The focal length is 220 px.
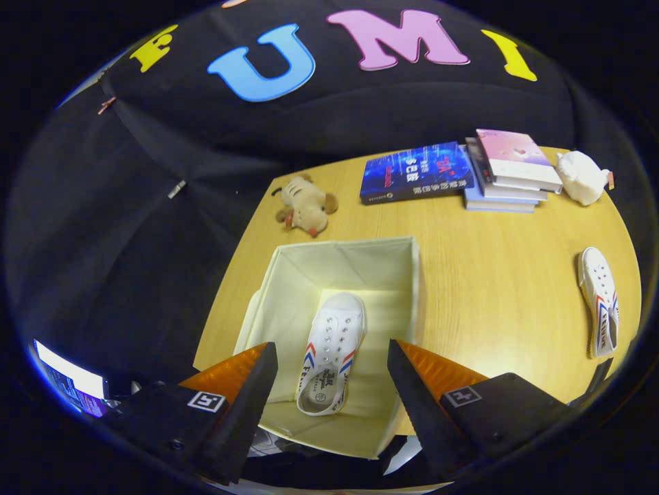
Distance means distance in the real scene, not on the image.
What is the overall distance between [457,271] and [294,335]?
0.299 m

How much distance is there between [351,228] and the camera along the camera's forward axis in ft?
1.690

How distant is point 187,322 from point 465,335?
3.075 feet

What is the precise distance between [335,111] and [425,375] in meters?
0.781

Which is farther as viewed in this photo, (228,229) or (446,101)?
(228,229)

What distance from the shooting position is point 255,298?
0.270 meters

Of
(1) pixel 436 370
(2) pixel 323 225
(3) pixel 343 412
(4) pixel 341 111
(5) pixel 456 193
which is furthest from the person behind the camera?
(4) pixel 341 111

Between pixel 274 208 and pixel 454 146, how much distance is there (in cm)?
59.1

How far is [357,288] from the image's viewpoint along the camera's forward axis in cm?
39.1

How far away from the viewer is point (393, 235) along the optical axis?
1.485ft

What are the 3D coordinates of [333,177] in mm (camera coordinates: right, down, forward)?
(14, -263, 700)

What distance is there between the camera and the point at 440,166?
1.430 feet

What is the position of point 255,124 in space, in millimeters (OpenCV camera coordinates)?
(-275, -521, 684)

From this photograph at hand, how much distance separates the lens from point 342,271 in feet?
1.088

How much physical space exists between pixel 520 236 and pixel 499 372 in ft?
0.948

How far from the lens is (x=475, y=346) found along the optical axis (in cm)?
25.4

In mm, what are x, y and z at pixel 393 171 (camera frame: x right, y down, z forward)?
(156, -214, 508)

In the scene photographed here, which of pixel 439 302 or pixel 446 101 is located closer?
pixel 439 302

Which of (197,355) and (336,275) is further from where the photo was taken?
(197,355)

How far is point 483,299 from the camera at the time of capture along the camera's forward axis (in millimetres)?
294

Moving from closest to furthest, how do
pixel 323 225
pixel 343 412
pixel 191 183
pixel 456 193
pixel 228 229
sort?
1. pixel 343 412
2. pixel 456 193
3. pixel 323 225
4. pixel 191 183
5. pixel 228 229

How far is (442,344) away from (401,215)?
31.8 cm

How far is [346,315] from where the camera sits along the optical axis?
341mm
